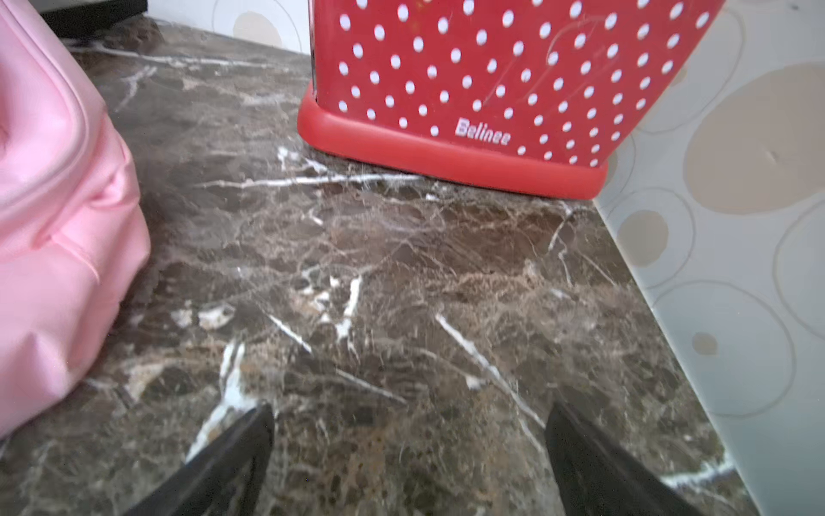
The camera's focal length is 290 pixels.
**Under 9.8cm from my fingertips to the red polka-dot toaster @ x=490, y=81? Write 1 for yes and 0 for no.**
0

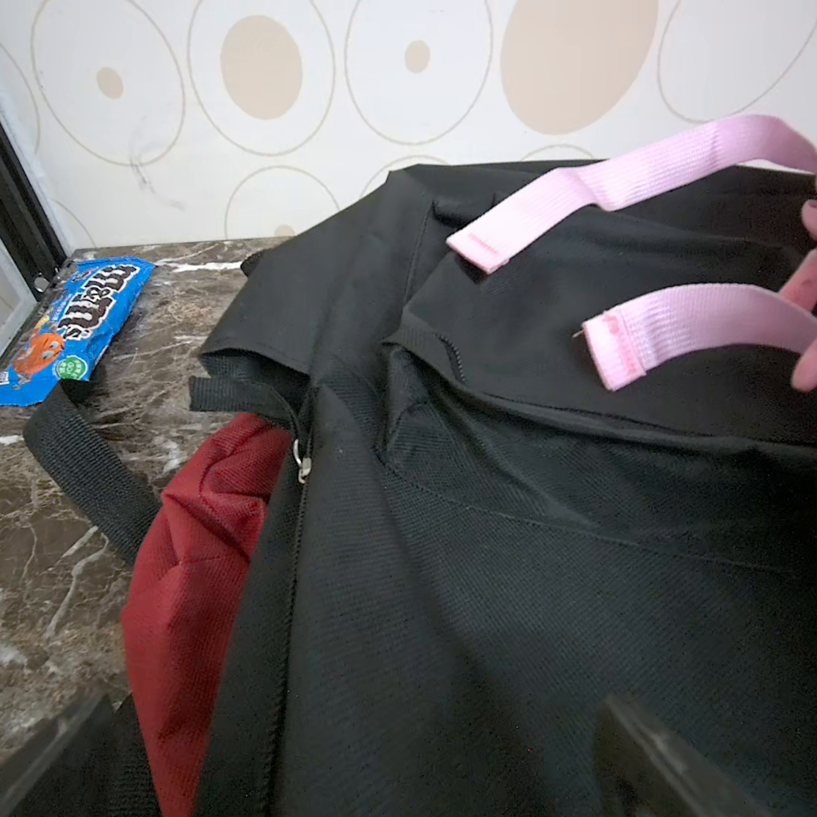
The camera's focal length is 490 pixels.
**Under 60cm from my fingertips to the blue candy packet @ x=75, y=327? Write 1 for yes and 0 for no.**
1

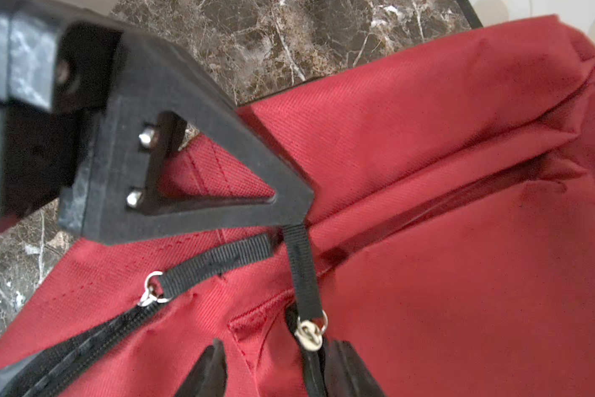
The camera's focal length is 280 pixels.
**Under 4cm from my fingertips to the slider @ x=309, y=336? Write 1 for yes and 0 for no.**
1

